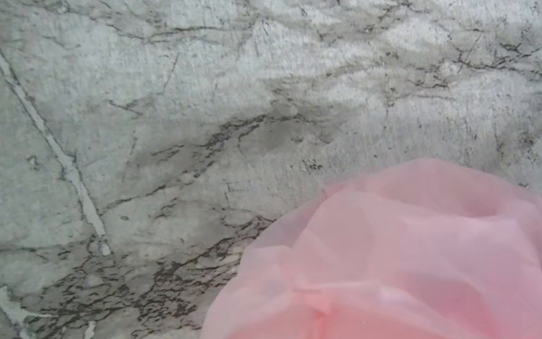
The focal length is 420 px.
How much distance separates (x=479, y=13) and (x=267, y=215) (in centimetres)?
18.9

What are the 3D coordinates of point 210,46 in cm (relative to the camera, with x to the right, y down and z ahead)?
(-2.8, -5.6, 23.9)

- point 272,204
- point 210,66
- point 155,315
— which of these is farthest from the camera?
point 210,66

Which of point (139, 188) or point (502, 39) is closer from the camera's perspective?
point (139, 188)

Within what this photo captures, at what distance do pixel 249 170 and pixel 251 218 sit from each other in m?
0.023

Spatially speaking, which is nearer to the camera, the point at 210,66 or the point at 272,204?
the point at 272,204

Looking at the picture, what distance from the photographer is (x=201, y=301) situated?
0.195m

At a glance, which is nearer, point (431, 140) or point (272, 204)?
point (272, 204)

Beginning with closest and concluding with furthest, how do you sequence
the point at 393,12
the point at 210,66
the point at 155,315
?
the point at 155,315 < the point at 210,66 < the point at 393,12

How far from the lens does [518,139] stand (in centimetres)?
24.5

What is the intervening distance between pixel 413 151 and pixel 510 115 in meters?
0.075

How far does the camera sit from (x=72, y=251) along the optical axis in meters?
0.198

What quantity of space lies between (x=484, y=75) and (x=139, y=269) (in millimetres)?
225

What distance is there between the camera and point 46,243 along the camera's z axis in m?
0.199

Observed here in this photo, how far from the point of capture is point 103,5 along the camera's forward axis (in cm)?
23.9

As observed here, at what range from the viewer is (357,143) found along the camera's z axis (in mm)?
231

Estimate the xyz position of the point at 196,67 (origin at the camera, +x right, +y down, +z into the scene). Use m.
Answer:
(-0.035, -0.046, 0.234)

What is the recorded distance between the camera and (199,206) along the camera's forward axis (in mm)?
211

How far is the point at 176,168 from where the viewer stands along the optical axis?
21.6 cm

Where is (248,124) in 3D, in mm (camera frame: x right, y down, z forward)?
(-9, -20, 227)

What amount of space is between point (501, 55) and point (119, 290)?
0.256 metres

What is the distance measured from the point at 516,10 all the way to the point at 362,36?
0.116 m

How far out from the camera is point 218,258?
0.666 feet
